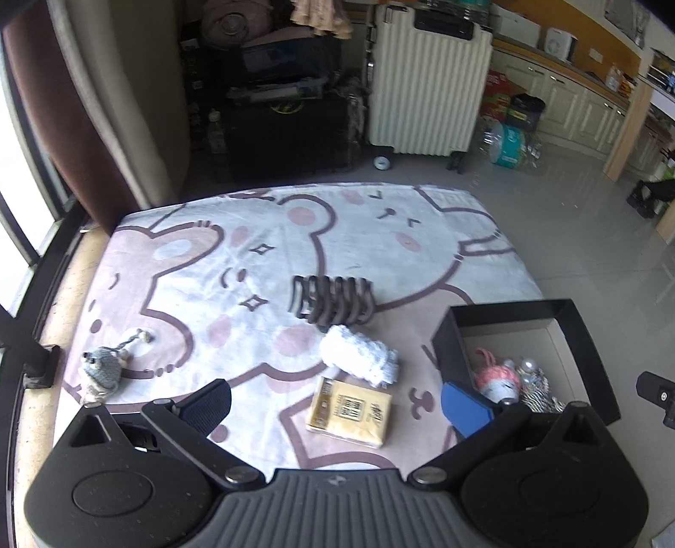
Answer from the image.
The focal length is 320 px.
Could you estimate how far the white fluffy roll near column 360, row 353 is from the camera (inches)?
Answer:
12.2 in
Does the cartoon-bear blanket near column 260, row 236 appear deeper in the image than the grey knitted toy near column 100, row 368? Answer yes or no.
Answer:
yes
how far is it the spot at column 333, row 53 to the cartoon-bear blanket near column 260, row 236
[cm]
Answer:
103.8 cm
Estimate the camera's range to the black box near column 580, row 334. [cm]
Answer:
31.9 cm
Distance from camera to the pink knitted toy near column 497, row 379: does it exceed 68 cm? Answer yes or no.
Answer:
no
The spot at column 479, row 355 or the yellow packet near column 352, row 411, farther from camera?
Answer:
the spot at column 479, row 355
